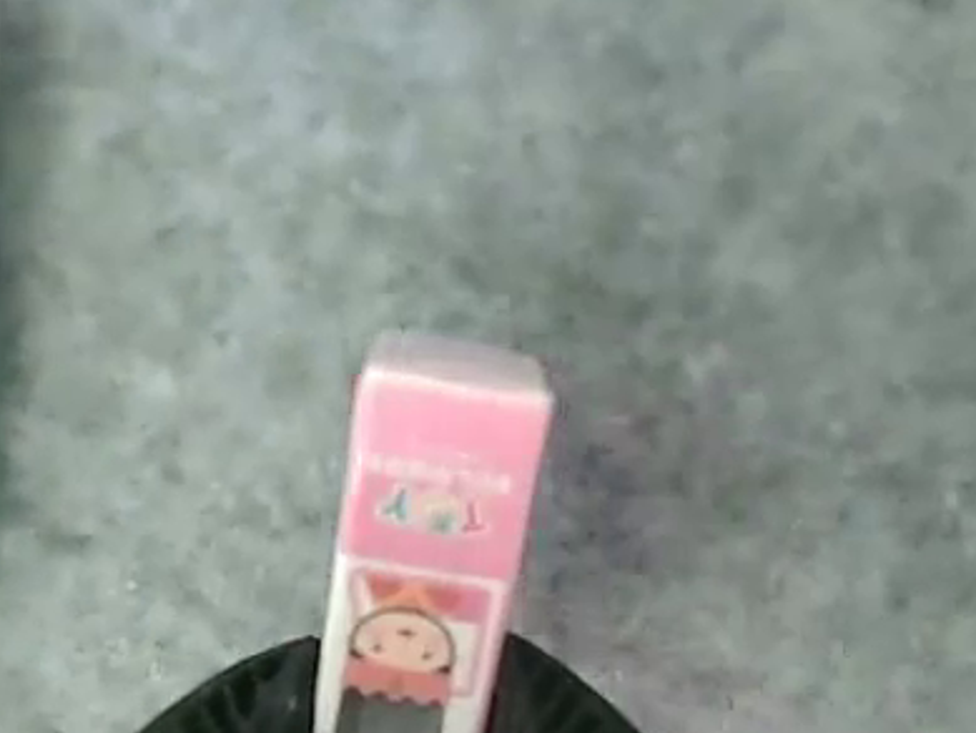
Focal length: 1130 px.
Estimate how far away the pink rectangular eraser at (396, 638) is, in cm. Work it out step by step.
True span: about 1.7 cm
Edge pixels: (327, 625), (497, 657)
Span in the image = sqrt((497 - 327)^2 + (657 - 625)^2) = 173 px
Depth = focal length * true span / span in the image = 1130 * 1.7 / 173 = 11.1 cm
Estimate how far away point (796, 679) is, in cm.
14.4
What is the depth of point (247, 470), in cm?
13.6
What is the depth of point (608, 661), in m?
0.144
